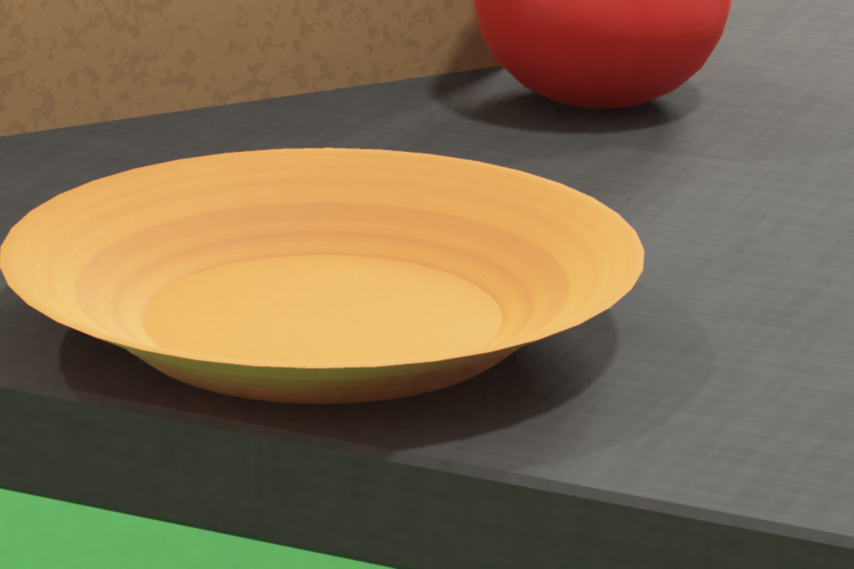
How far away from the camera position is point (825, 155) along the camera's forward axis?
1.017 metres

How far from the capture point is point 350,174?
3.087ft

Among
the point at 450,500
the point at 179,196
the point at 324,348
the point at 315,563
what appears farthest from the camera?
the point at 315,563

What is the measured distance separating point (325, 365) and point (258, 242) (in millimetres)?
128

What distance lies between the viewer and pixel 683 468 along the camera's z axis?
2.632ft

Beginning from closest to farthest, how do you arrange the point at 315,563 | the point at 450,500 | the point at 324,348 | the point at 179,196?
the point at 450,500 < the point at 324,348 < the point at 179,196 < the point at 315,563

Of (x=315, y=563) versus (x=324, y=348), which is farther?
(x=315, y=563)

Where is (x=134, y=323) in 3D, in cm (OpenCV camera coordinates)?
(-7.3, 1.0, 87.1)

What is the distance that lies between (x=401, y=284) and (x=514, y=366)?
0.054m

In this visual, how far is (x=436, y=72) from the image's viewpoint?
108.8 cm

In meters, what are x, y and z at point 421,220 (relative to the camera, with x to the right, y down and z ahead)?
(-0.002, -0.017, 0.928)

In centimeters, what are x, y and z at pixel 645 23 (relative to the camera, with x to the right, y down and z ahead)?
(6.3, -7.6, 101.9)

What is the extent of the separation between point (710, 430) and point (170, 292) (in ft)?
0.505

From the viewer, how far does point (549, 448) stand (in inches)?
31.99

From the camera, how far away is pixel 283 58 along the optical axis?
1062mm

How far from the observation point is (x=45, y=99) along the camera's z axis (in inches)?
40.55

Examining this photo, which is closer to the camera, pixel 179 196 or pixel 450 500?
pixel 450 500

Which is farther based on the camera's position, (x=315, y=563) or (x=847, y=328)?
(x=315, y=563)

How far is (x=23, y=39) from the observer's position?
3.349ft

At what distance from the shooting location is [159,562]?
9.325 ft

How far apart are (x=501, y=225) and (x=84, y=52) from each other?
0.173 meters

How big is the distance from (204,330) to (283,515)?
0.065 meters
